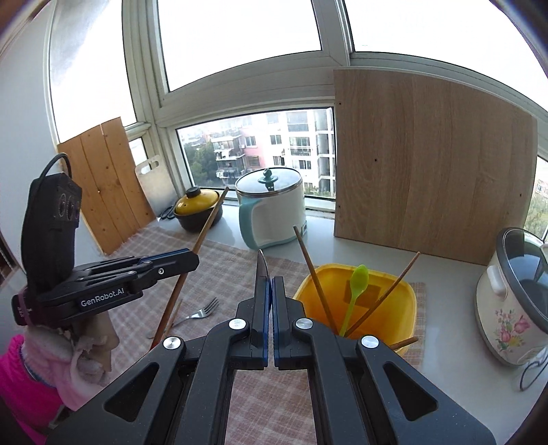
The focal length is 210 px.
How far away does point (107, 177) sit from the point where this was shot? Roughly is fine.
Maybe 557 mm.

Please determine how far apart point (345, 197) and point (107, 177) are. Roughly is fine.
It's about 756 mm.

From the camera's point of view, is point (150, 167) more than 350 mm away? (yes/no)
yes

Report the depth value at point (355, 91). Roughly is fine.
Depth: 348 mm.

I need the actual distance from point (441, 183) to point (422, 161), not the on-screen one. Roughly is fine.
Looks like 66 mm.

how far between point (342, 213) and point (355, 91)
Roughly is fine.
That's roughly 288 mm.

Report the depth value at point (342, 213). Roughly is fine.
Approximately 490 mm.

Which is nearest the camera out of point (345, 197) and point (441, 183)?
Going with point (441, 183).

